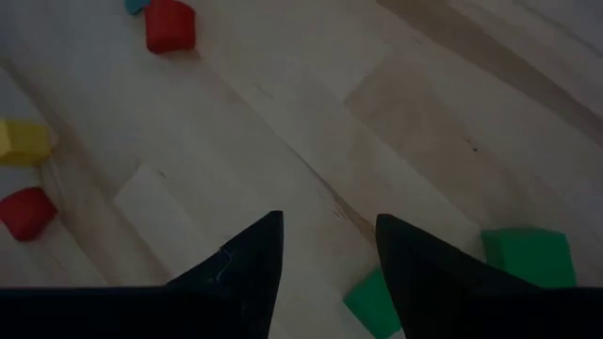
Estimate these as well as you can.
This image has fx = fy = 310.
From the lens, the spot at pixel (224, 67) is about 23 centimetres away.
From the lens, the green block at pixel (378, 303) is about 18 centimetres away.
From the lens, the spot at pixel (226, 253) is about 7 centimetres away.
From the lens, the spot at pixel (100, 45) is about 26 centimetres away.
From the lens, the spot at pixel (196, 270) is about 7 centimetres away.
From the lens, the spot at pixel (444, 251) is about 7 centimetres away.
